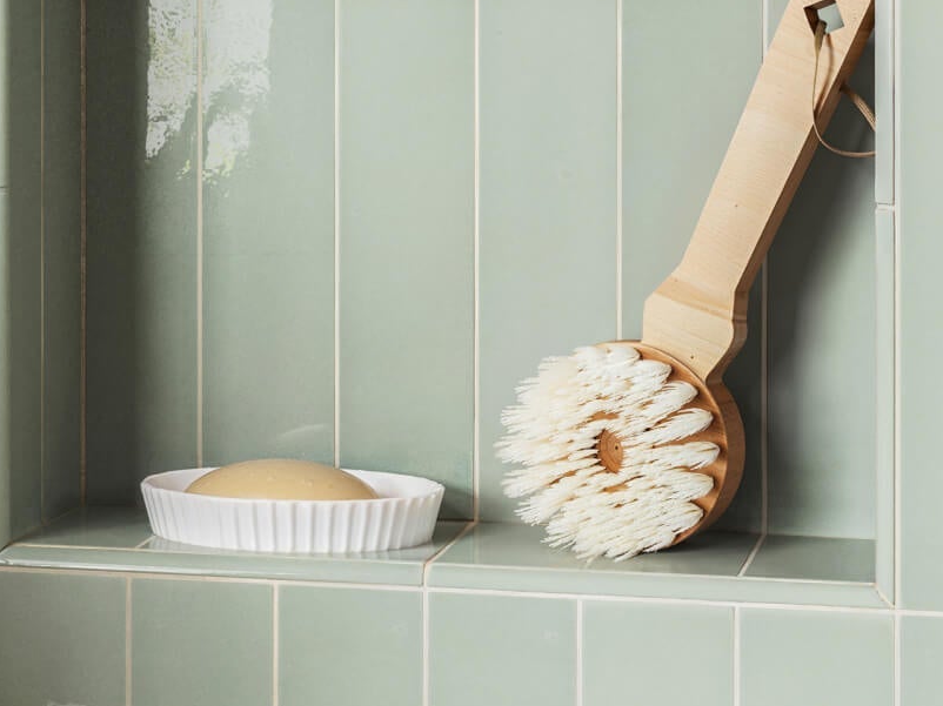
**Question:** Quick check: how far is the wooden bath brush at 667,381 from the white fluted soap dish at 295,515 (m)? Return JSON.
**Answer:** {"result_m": 0.17}

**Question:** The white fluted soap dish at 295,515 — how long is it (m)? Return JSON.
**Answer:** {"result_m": 0.12}

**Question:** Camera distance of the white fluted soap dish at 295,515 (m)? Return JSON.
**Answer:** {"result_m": 1.26}

